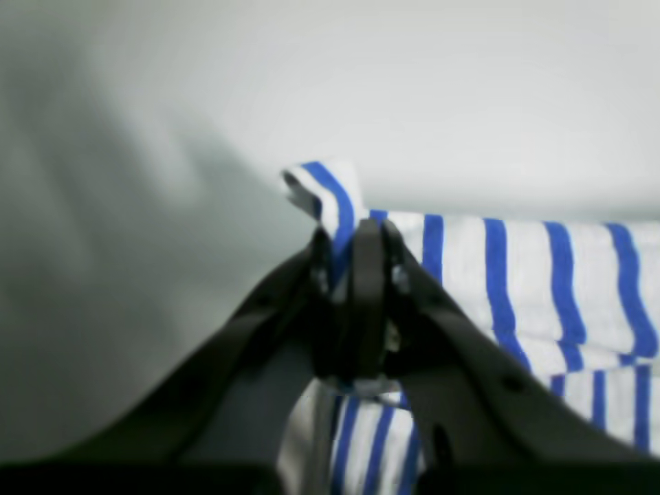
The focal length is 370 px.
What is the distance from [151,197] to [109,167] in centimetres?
3.9

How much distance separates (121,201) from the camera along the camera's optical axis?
24.3 centimetres

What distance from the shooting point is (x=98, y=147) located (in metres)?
0.251

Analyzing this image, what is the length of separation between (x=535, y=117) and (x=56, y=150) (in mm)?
295

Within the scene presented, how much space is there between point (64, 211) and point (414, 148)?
0.756 feet

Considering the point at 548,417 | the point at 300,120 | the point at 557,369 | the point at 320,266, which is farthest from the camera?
the point at 300,120

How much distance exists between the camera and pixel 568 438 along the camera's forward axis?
50 millimetres

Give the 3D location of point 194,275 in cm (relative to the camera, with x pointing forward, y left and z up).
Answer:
(22.4, 7.9, -1.6)

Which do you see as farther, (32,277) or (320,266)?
(32,277)

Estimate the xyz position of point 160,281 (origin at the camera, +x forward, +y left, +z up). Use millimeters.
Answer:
(232, 102, -21)

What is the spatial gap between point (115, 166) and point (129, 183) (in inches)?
0.66

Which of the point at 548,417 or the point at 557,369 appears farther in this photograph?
the point at 557,369

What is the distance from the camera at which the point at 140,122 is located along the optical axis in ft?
0.793

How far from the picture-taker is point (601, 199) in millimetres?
161

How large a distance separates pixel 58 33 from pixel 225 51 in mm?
133

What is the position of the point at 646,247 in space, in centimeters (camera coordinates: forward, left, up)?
(15.3, -13.8, 0.0)

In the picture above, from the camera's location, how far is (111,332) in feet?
0.793

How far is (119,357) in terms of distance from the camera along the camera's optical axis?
9.39 inches

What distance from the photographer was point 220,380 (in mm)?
63

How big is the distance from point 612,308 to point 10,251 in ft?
1.190

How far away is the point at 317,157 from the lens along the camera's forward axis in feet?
0.667

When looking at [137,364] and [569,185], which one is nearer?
[569,185]

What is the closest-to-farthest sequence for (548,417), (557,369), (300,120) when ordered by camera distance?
1. (548,417)
2. (557,369)
3. (300,120)
